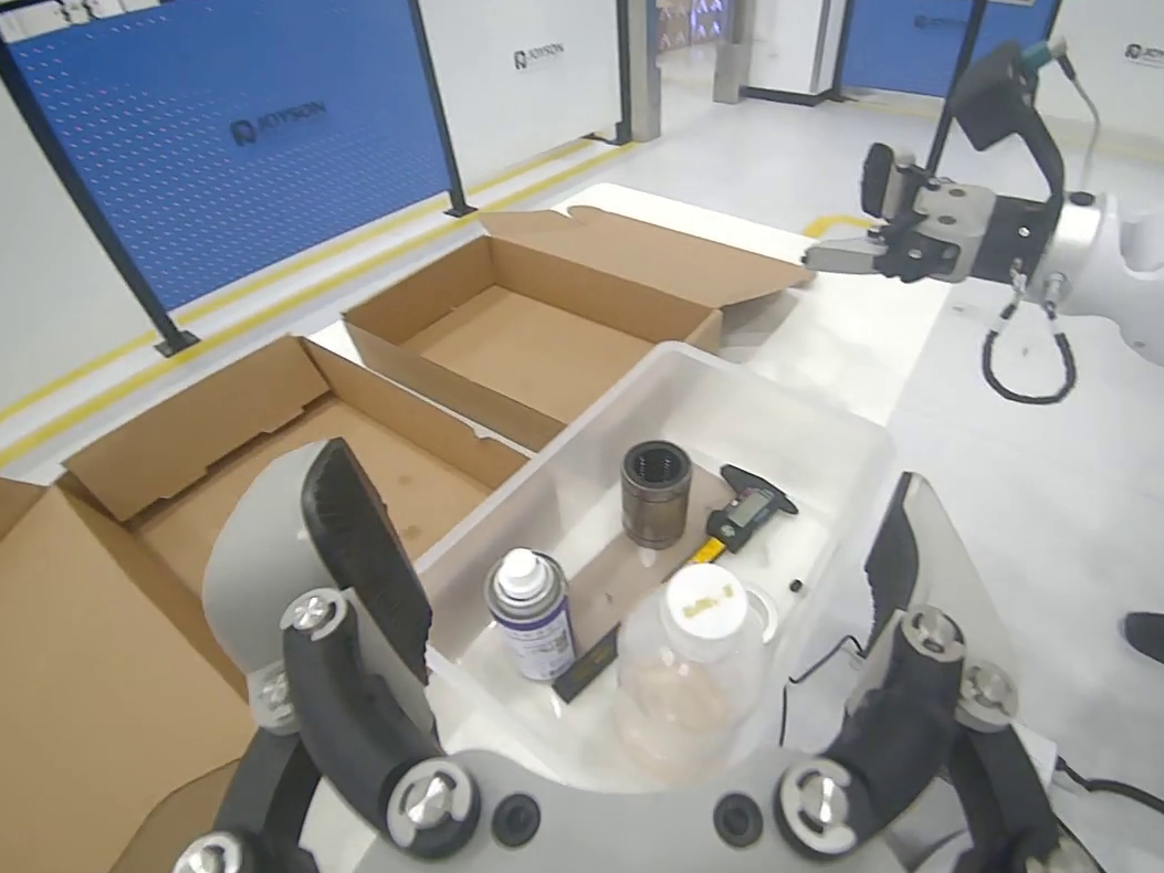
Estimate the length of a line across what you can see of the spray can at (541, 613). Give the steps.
Real size ≈ 3.9 cm
Edges: (495, 620), (569, 610)
Size in pixels = √((569 − 495)² + (620 − 610)²) = 75 px
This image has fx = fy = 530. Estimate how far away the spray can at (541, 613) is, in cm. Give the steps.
Depth = focal length × real size / size in pixels = 530 × 3.9 / 75 = 27.6 cm
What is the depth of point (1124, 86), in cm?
322.4
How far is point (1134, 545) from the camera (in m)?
1.238
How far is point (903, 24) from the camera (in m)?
3.751
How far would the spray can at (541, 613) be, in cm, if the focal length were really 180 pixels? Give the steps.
Depth = focal length × real size / size in pixels = 180 × 3.9 / 75 = 9.4 cm
